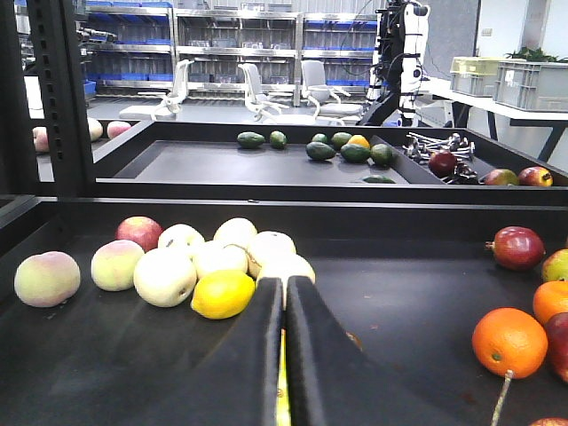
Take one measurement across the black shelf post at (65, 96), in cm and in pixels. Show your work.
Actual size ≈ 7.7 cm
Endpoints: (43, 99), (83, 94)
Size in the image = √((83 − 43)² + (99 − 94)²) = 40 px
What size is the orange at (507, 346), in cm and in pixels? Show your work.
Actual size ≈ 7.8 cm
Endpoints: (491, 371), (528, 315)
Size in the image = √((528 − 491)² + (371 − 315)²) = 67 px
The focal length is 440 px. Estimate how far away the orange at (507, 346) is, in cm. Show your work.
Distance = focal length × actual size / size in the image = 440 × 7.8 / 67 = 51.2 cm
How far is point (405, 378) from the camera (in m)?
0.512
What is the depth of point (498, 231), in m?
0.865
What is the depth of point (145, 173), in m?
1.207
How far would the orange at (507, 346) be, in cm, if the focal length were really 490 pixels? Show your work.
Distance = focal length × actual size / size in the image = 490 × 7.8 / 67 = 57.0 cm
